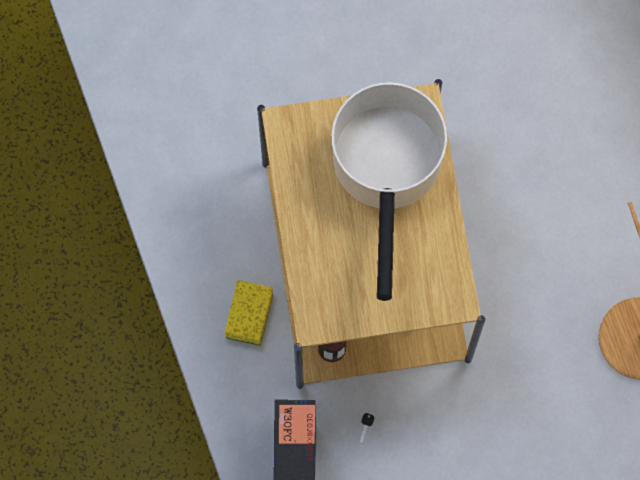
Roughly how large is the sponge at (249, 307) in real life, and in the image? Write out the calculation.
True size ≈ 9.5 cm
Edge pixels: (241, 341), (255, 284)
Size in pixels = sqrt((255 - 241)^2 + (341 - 284)^2) = 59 px
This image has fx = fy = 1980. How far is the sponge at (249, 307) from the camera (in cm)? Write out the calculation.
Distance from the camera = focal length * true size / size in pixels = 1980 * 9.5 / 59 = 318.8 cm
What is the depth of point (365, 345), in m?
3.195
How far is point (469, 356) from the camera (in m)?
3.148
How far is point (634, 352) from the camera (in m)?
3.186
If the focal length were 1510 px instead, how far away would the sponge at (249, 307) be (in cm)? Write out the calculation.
Distance from the camera = focal length * true size / size in pixels = 1510 * 9.5 / 59 = 243.1 cm
